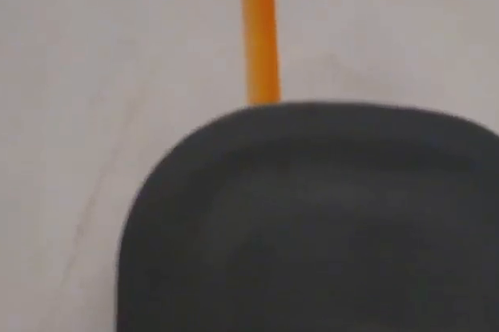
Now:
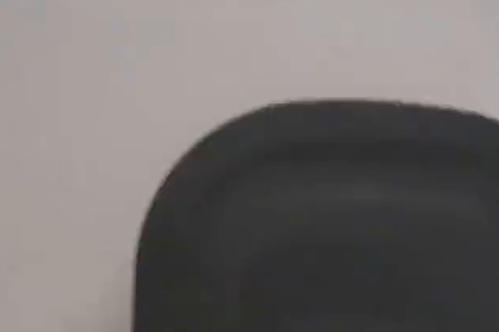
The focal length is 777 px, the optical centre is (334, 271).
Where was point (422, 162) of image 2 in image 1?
moved
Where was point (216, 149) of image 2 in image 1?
moved
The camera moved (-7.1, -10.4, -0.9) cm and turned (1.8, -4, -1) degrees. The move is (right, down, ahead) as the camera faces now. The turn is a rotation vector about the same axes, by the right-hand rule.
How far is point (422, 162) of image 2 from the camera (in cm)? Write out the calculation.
Same point in image 1: it moved, so can't triangulate
Depth ≈ 9.2 cm
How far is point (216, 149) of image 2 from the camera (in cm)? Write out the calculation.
Same point in image 1: it moved, so can't triangulate
Depth ≈ 9.0 cm
